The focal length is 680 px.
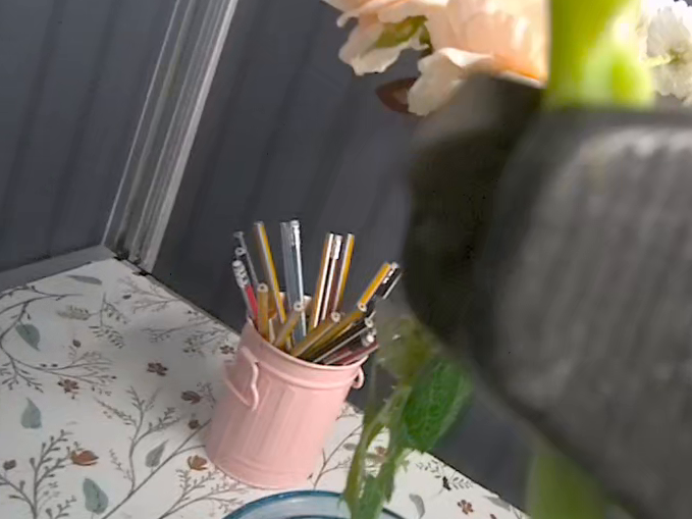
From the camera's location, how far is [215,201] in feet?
2.652

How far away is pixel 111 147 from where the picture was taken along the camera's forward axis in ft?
2.530

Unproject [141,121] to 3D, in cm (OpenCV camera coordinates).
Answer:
(-19.1, -12.9, 78.5)

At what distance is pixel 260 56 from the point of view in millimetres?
746

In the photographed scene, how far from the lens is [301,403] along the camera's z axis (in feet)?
1.775

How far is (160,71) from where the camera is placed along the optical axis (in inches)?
30.22

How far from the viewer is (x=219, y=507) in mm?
544

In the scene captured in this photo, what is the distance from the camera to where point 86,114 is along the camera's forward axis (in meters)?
0.720

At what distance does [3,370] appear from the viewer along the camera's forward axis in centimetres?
59.8

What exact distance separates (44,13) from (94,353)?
0.833 feet

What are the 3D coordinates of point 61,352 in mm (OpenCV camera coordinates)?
(-214, 72, 636)

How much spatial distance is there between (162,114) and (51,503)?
0.398 metres

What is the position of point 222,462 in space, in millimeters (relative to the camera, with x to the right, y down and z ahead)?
(-86, 149, 576)

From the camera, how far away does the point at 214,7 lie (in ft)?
2.427

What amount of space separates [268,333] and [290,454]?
0.311 feet

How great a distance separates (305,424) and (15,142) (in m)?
0.334

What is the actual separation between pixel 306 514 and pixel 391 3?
0.171m
